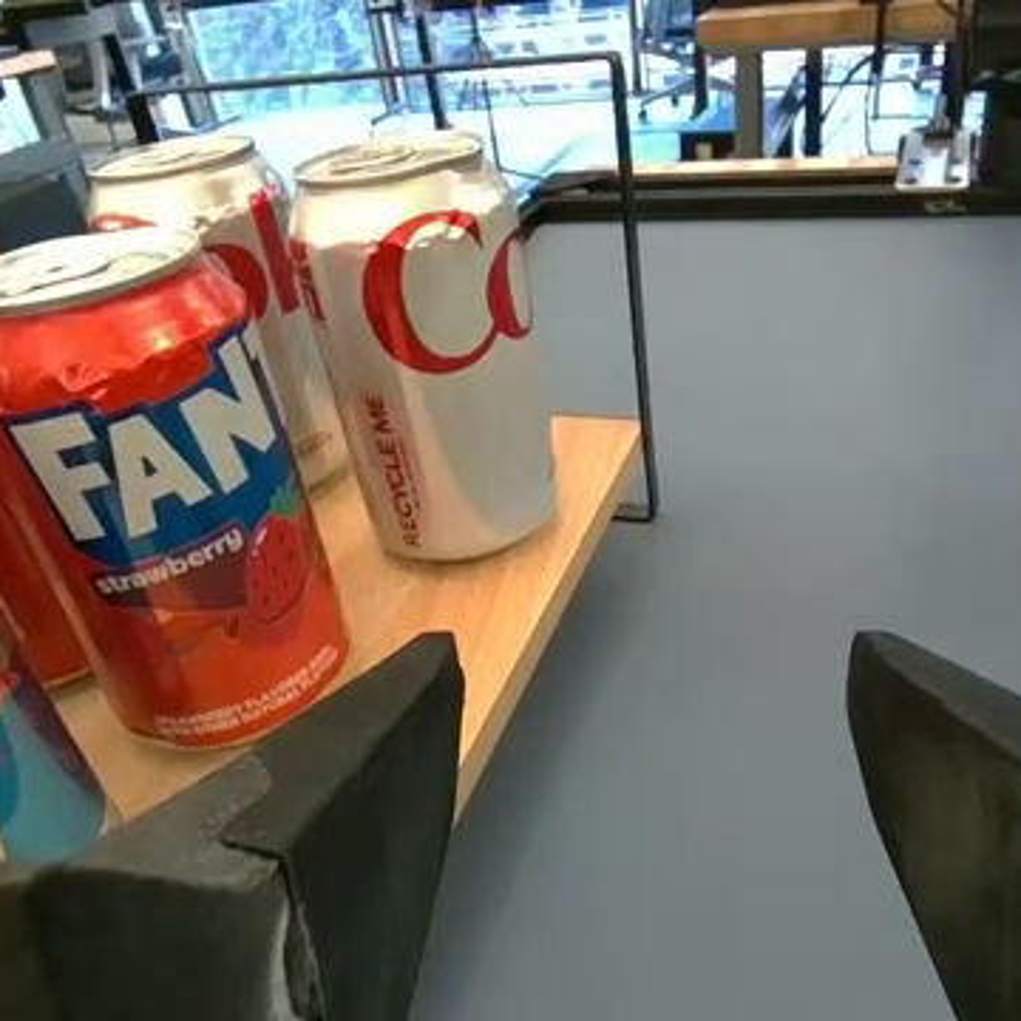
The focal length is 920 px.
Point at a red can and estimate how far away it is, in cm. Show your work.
Position in the image: (103, 364)
Edge pixels: (36, 527), (286, 443)
Apparent size = √((286 - 36)² + (527 - 443)²) = 264 px
Real size ≈ 5.7 cm
Depth = focal length × real size / apparent size = 920 × 5.7 / 264 = 19.9 cm
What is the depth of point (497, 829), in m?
0.267
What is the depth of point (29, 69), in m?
2.798
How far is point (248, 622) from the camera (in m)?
0.222
